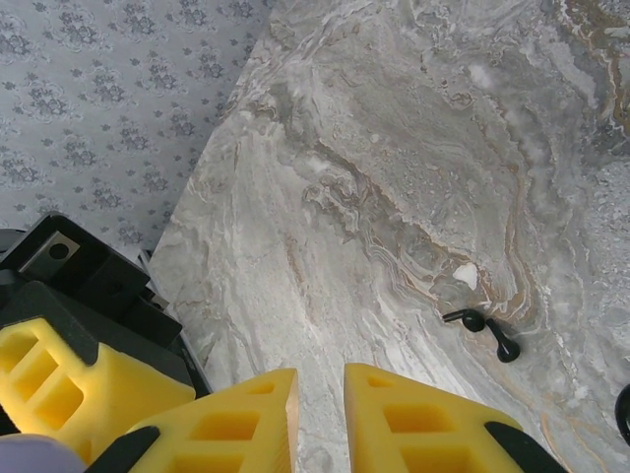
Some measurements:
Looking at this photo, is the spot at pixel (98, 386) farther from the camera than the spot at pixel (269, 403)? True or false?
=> true
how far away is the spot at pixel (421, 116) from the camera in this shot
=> 37.4 centimetres
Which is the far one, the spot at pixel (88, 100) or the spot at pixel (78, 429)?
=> the spot at pixel (88, 100)
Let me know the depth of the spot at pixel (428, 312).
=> 31.8 centimetres
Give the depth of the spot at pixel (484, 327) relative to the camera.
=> 28.4 centimetres
